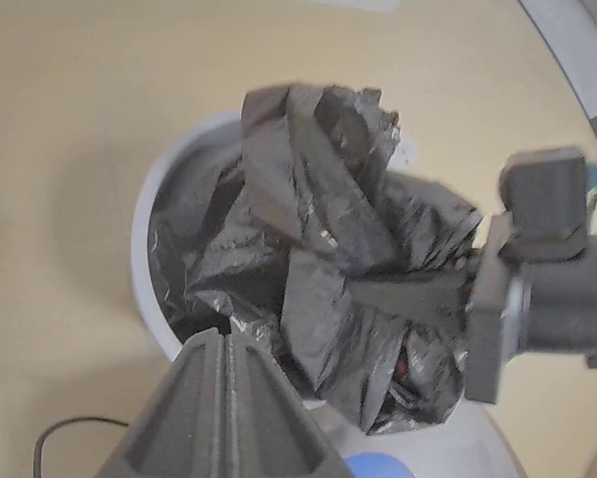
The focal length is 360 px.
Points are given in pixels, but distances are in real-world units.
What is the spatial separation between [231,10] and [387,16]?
0.505m

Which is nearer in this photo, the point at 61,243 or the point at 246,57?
the point at 61,243

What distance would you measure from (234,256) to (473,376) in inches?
5.65

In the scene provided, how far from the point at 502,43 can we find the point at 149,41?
1501 mm

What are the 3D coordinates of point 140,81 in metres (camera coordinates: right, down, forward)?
(-0.238, -0.236, 0.472)

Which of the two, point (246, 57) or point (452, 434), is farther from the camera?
point (246, 57)

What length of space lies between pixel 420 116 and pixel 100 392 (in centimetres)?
82.3

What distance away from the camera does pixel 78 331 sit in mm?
374

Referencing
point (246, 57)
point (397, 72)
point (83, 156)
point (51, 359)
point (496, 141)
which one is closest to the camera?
point (51, 359)

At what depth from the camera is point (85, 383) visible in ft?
1.205

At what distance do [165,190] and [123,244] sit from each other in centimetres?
23.0

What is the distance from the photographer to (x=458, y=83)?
3.178 ft

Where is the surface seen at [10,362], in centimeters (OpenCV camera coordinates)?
(-31.3, 16.1, 32.5)

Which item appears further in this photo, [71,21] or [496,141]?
[496,141]

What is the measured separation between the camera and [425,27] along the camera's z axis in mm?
976

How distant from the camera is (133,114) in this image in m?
0.457

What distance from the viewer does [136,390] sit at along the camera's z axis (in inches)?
15.64

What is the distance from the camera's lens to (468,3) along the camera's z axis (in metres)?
1.274

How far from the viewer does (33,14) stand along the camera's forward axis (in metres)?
0.389

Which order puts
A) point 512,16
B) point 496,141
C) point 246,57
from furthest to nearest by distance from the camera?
point 512,16, point 496,141, point 246,57

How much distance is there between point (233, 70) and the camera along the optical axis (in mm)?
566

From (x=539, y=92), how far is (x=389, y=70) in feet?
3.489

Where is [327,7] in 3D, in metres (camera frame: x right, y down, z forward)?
(0.092, -0.546, 0.753)
